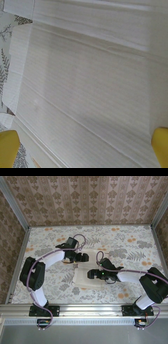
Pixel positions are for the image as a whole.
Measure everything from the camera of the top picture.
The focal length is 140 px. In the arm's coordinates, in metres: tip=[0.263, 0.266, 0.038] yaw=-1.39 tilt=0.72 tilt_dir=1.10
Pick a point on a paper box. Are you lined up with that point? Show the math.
Paper box: pixel (94, 70)
Spot straight below the gripper: (104, 125)
Gap right in the picture ≈ -0.008 m
Gap up in the picture ≈ 0.046 m
Picture right, in the arm's axes = (cos(yaw), sin(yaw)) = (cos(-1.39), sin(-1.39)) = (0.180, -0.984)
Picture up, in the arm's axes = (-sin(yaw), cos(yaw)) = (0.984, 0.180)
Move = gap right × picture right + gap up × picture up = -0.008 × (0.180, -0.984) + 0.046 × (0.984, 0.180) = (0.044, 0.016) m
Target = tip + move = (0.263, 0.266) + (0.044, 0.016) = (0.307, 0.282) m
Distance to move = √(0.044² + 0.016²) = 0.047 m
Lined up (within 0.02 m)? 0.047 ≥ 0.02, so no
